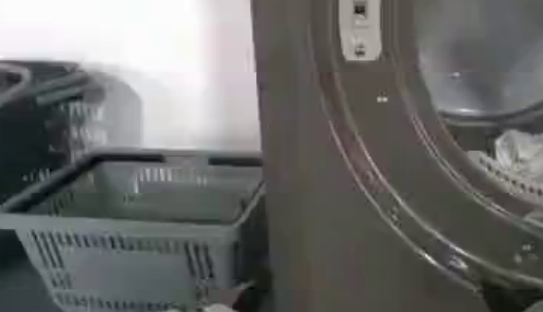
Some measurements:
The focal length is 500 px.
The z-distance from the camera to the spot at pixel column 439, row 178 is 4.1 centimeters.
The distance between the camera and the dryer @ column 312, row 159 comes out to 4.2 centimeters.
Along the optical axis, the spot at pixel column 2, row 299 is offset behind the spot at pixel column 315, row 225 by 5.3 centimeters.
Judging by eye, the spot at pixel column 414, row 145 is 4.1 centimeters from the camera.
Relative to the camera, the spot at pixel column 160, row 216 sits at a depth of 10.8 centimeters.
The distance from the camera to the spot at pixel column 377, row 110 is 4.0 centimeters.
The range from the camera to the spot at pixel column 21, row 285 is 10.0 centimeters.
The direct distance between the spot at pixel column 160, row 216 and the dryer @ column 312, row 159 works out to 7.2 centimeters.
